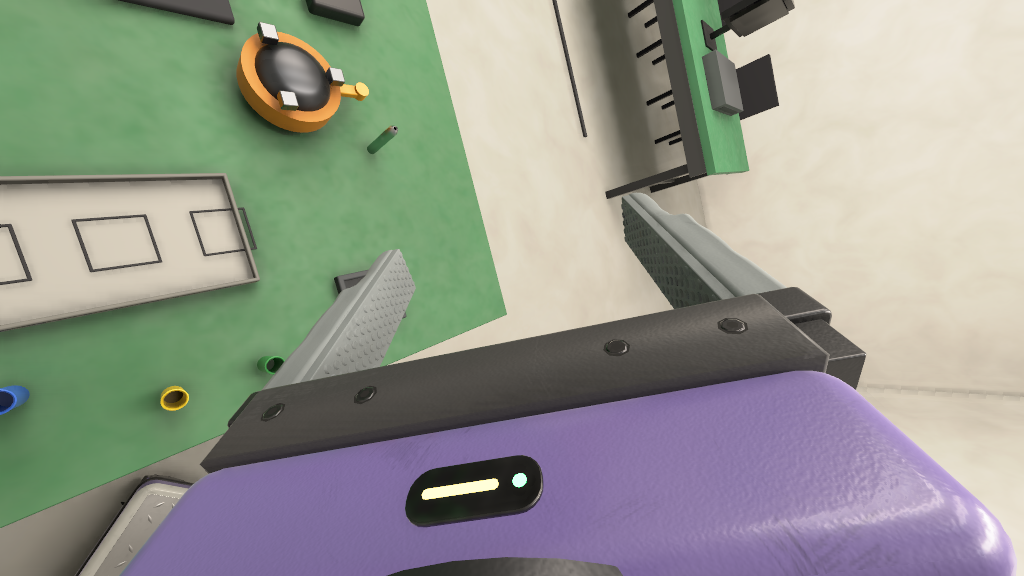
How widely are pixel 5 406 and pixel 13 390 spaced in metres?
0.042

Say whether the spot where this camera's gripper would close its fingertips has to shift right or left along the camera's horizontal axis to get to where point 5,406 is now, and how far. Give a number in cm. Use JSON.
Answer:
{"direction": "left", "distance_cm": 50.2}

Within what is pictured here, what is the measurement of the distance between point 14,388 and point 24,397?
0.013 metres

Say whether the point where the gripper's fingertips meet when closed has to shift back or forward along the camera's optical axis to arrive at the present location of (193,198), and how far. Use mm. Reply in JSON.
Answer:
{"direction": "forward", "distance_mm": 292}

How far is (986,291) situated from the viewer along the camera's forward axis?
2.962 meters

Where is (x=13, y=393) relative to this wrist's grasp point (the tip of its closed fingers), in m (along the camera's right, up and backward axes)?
(-0.458, -0.118, -0.152)

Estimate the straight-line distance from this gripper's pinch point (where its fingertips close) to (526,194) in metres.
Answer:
1.970

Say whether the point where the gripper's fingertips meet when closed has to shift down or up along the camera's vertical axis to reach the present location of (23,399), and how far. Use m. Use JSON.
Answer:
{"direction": "down", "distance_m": 0.131}

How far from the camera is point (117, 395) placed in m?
0.417

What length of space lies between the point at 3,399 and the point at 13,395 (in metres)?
0.055

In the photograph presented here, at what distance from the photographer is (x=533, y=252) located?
6.796 feet

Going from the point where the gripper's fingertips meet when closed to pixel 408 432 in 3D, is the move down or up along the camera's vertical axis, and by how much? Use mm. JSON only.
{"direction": "down", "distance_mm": 47}

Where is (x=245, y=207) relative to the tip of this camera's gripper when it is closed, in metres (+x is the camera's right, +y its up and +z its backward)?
(-0.380, 0.093, -0.338)

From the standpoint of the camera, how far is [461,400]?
2.60 inches

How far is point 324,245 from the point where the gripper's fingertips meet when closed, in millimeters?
509

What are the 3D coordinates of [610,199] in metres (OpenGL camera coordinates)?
(0.740, 0.665, -2.752)

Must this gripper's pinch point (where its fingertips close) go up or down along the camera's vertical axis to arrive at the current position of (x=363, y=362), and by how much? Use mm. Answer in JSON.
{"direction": "down", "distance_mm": 48}

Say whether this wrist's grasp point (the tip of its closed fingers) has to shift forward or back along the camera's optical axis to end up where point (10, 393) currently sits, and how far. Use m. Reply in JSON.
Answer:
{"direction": "forward", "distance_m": 0.150}

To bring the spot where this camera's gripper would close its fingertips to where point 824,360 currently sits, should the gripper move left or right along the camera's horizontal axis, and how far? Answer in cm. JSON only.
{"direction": "right", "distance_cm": 4.8}

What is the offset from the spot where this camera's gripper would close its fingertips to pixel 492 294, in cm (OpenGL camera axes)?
(-4.4, -3.6, -64.7)
